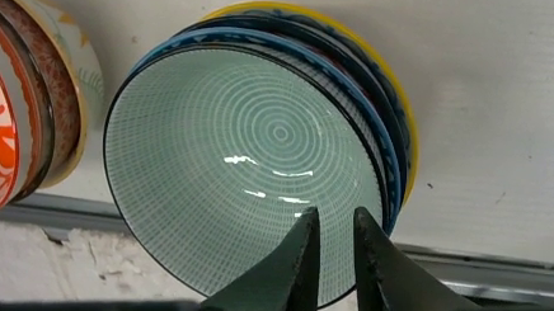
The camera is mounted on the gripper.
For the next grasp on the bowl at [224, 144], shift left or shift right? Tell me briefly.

Relative to the end effector, the bowl at [224, 144] falls on the left.

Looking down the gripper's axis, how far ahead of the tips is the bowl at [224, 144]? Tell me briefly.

Looking down the gripper's axis, the fingertips are behind the bowl at [224, 144] by 6.8 cm.

